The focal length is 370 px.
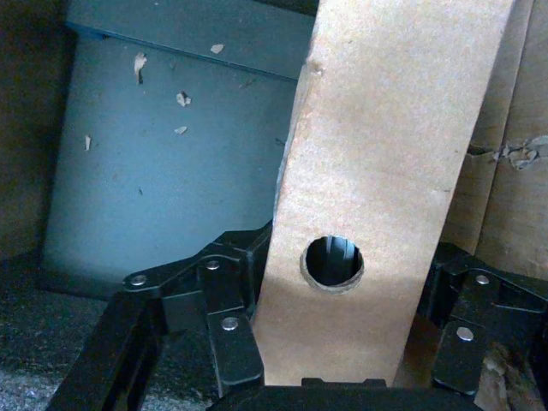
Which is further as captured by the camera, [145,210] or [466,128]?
[145,210]

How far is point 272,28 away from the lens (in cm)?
21.5

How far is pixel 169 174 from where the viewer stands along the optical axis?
9.34 inches

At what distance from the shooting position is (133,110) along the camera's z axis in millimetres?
233

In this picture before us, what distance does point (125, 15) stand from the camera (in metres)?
0.22

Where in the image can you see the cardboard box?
[383,170]

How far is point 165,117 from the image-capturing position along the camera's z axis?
0.23m

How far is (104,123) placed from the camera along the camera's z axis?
9.30 inches

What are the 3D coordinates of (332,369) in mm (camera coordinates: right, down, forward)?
(20, 56, 126)

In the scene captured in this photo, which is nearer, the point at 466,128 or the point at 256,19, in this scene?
the point at 466,128

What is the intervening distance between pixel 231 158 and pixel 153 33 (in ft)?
0.27

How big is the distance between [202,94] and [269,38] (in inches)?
2.04

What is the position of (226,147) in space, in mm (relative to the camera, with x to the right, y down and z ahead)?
(-29, -36, 233)

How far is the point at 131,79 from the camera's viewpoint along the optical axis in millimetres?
231

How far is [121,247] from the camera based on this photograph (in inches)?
9.72

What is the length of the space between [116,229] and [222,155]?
8.3 centimetres
